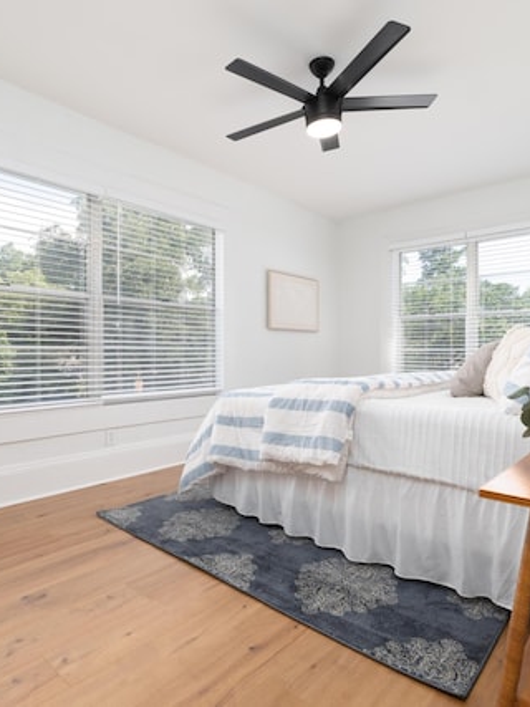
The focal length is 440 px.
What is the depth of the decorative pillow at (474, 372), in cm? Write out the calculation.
Edge pixels: (497, 341), (452, 396)
Physical size ≈ 36.9 cm
Apparent size = sqrt((497 - 452)^2 + (396 - 341)^2) = 71 px
Distance = focal length * physical size / apparent size = 440 * 36.9 / 71 = 228.7 cm
